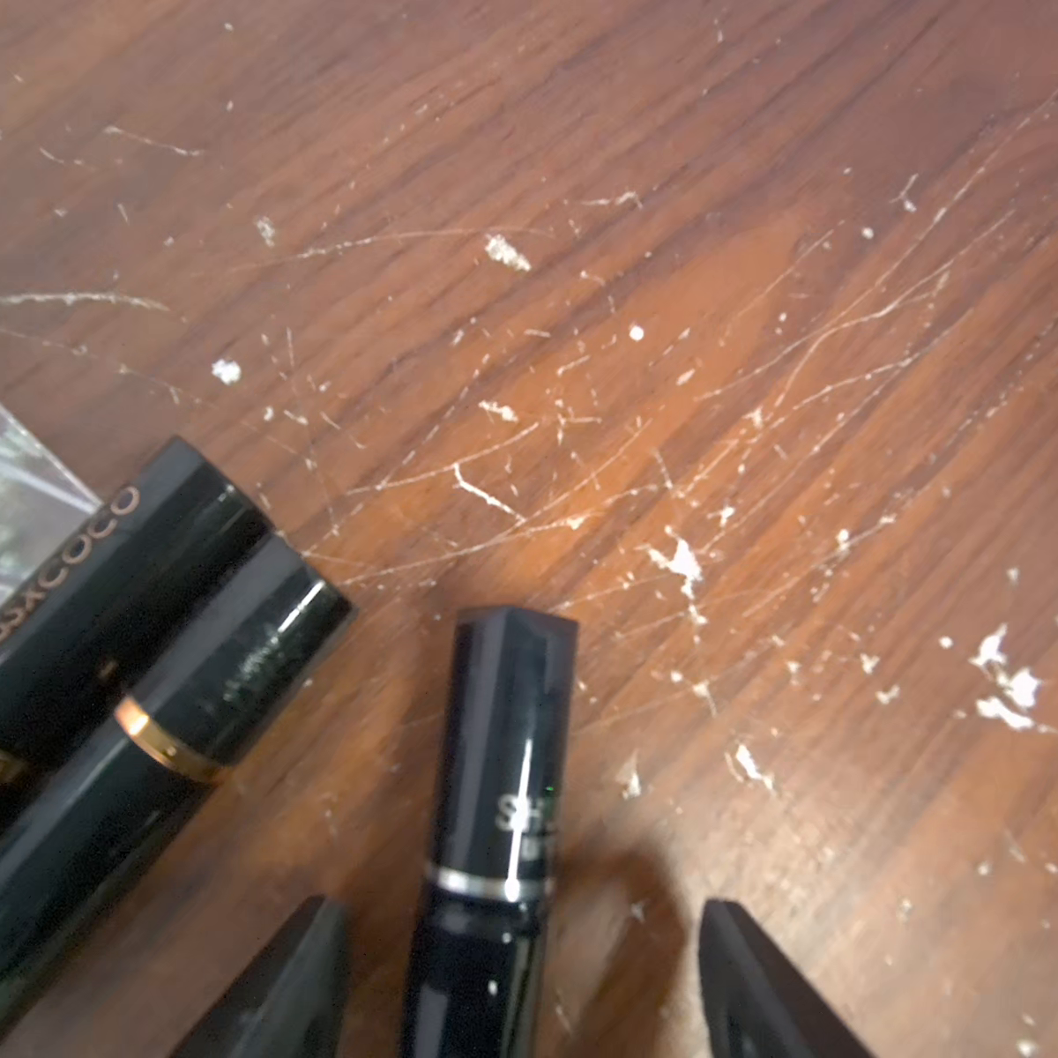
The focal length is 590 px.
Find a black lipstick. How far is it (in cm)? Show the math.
Pixel: (476, 953)
Edges: (435, 829), (556, 845)
Span in the image = sqrt((556 - 435)^2 + (845 - 829)^2) = 122 px
Actual span: about 1.8 cm
Depth = focal length * actual span / span in the image = 590 * 1.8 / 122 = 8.7 cm
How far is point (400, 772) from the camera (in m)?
0.103
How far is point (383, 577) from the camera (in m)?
0.108
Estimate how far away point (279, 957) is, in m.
0.078
